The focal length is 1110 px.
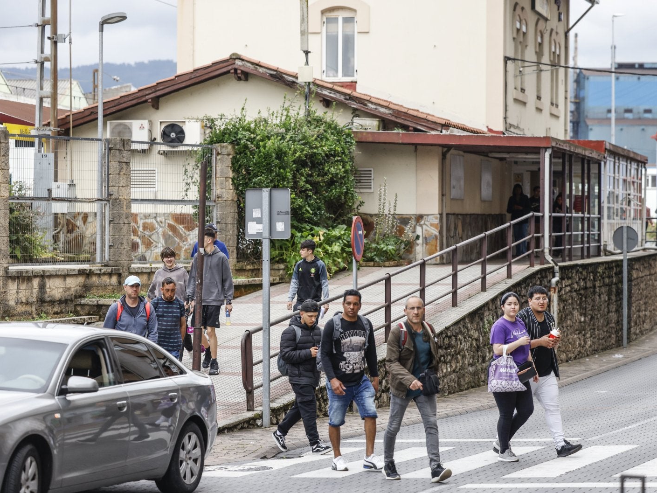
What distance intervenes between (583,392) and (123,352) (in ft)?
37.2

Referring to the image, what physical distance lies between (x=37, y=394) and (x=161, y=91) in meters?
19.3

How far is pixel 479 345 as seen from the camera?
61.4 ft

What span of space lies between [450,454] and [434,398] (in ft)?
6.48

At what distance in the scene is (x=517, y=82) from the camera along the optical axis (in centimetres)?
3116

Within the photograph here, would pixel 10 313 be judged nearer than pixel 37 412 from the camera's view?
No

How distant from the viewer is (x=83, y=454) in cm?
774

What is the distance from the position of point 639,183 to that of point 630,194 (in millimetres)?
1645

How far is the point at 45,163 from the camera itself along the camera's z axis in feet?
61.4

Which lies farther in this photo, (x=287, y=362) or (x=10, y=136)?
(x=10, y=136)

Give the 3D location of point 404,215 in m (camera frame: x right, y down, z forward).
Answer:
(1.71, -0.69, 24.99)

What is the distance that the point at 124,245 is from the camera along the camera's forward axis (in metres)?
19.4

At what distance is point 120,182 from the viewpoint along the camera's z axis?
19.6m

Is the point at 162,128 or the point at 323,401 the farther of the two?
the point at 162,128

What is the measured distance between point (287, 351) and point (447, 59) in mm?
20253

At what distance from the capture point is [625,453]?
11.1 metres

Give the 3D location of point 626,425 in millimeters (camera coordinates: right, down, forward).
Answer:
(3718, 2225, 13769)

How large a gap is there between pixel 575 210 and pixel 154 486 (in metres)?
21.2

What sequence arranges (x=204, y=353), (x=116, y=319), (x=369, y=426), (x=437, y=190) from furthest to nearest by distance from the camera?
(x=437, y=190)
(x=204, y=353)
(x=116, y=319)
(x=369, y=426)

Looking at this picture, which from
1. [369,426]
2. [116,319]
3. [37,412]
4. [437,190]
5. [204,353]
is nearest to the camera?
[37,412]

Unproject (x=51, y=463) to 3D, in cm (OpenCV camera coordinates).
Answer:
(-184, 144, 740)

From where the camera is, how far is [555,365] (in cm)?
1101

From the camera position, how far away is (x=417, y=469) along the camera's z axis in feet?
34.4
